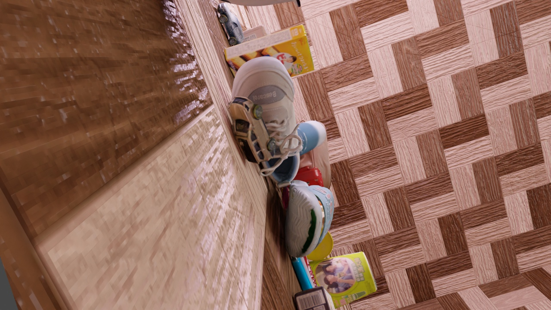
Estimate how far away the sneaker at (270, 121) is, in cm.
57.5
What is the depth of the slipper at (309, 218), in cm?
64.4
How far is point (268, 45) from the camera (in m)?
0.669
